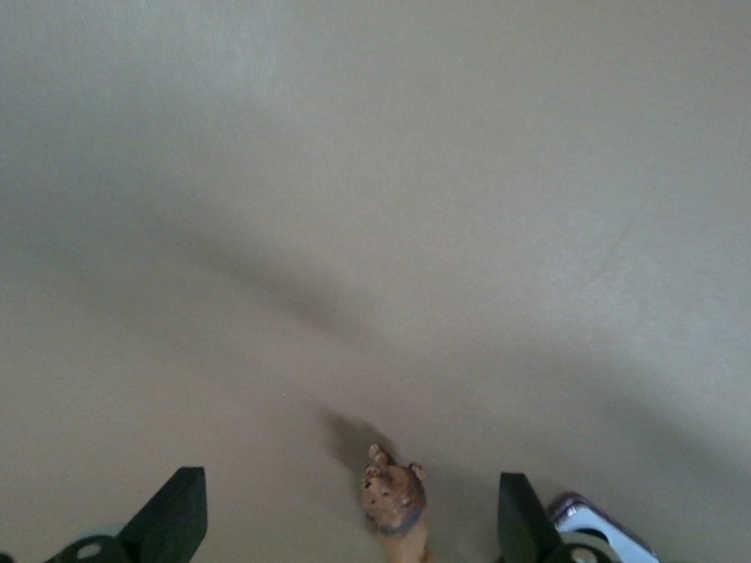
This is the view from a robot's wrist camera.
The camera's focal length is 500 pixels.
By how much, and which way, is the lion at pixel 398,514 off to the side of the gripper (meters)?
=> right: 0.017 m
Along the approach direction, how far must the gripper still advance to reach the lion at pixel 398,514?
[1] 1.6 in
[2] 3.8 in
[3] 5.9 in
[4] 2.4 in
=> 2
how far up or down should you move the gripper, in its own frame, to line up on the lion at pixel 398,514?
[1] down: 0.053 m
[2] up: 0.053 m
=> 1
